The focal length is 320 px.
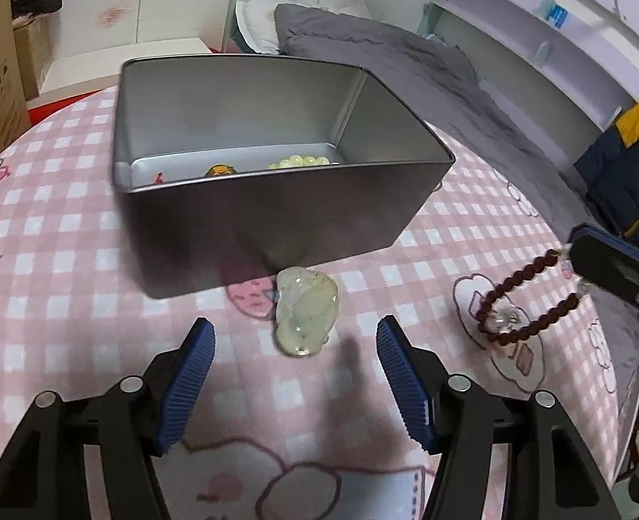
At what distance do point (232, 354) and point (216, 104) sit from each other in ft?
0.426

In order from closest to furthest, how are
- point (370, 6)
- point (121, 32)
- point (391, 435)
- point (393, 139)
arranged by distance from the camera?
point (391, 435)
point (393, 139)
point (121, 32)
point (370, 6)

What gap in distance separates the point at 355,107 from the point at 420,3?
1809 millimetres

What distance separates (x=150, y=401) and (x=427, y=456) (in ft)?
0.395

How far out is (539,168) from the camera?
87.9 cm

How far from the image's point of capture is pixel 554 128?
3.590 ft

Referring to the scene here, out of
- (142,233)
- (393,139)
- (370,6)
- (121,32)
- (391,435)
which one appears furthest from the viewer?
(370,6)

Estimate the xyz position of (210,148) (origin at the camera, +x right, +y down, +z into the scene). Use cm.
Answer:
(-6.7, -6.9, 17.9)

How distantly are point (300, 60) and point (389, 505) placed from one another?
0.225 metres

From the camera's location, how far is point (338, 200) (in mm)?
120

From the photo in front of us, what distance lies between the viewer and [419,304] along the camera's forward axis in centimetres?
16.7

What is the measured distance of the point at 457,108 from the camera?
929 mm

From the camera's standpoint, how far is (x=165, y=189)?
3.04 inches

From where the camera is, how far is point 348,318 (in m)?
0.149

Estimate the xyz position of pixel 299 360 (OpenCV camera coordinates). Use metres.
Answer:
(-0.008, 0.043, 0.131)

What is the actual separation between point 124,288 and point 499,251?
25.0cm

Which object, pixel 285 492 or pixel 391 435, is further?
pixel 391 435

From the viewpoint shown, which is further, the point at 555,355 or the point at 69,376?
the point at 555,355

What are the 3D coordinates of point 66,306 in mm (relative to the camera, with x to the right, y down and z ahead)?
(-110, 22, 105)

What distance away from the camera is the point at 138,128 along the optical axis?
140 millimetres

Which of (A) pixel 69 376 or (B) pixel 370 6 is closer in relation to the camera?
(A) pixel 69 376

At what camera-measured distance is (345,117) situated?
19.9 cm

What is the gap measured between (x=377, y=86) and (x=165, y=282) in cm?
15.7
